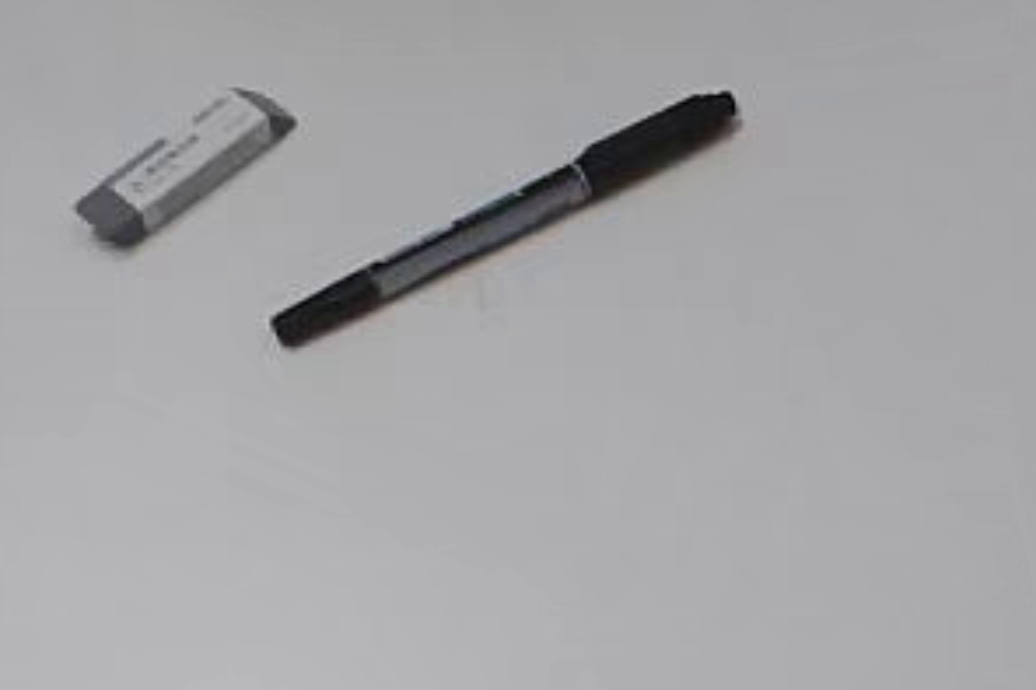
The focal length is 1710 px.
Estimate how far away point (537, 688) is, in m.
0.375
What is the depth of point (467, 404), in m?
0.417
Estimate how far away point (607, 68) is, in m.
0.478
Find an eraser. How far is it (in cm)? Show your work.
Location: (239, 120)
Opposite edges: (95, 229), (271, 102)
Span in the image = sqrt((271 - 95)**2 + (229 - 102)**2) = 217 px
True span ~ 5.9 cm
Depth = focal length * true span / span in the image = 1710 * 5.9 / 217 = 46.5 cm
